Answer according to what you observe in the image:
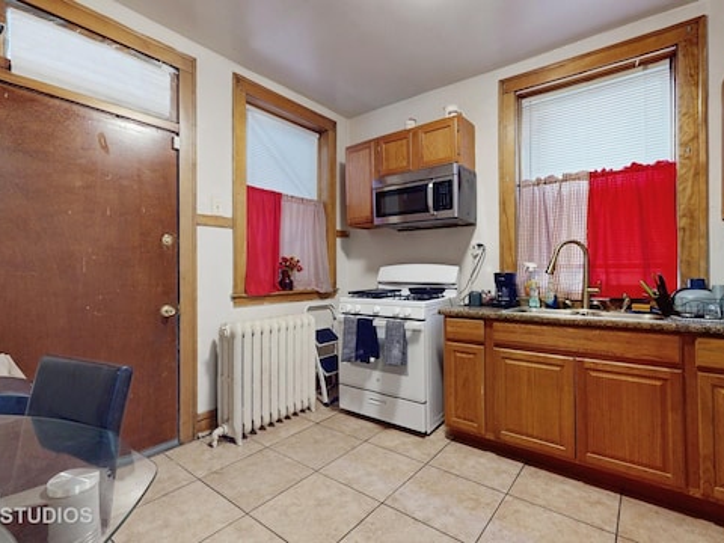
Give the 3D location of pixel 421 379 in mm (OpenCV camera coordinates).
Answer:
(403, 733, 2430)

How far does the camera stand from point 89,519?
0.79m

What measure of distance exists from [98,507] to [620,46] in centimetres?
335

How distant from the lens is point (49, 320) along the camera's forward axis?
182cm

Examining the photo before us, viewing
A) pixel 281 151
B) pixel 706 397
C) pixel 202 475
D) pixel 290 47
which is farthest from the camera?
pixel 281 151

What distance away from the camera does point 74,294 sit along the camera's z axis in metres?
1.90

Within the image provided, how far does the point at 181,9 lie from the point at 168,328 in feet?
6.30

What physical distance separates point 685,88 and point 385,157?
1.94 meters

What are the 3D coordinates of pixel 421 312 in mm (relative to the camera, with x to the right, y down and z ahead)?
(404, 282, 2438)

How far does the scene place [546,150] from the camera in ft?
8.67

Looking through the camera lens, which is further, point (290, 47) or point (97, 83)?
point (290, 47)

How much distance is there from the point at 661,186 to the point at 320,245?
2.53 meters

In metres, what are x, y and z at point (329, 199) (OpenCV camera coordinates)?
(-0.32, -0.70, 3.47)

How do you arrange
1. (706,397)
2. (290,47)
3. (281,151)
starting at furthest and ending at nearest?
(281,151), (290,47), (706,397)

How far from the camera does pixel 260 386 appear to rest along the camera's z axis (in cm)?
246

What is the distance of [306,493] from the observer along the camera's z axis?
180 centimetres

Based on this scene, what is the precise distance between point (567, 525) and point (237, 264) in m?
2.43

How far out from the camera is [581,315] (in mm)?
1932

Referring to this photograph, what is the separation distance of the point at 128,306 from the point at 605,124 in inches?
129

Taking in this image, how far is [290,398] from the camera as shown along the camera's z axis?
105 inches

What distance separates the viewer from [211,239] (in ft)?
8.27

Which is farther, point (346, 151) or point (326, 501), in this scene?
point (346, 151)

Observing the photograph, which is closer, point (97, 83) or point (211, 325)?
point (97, 83)
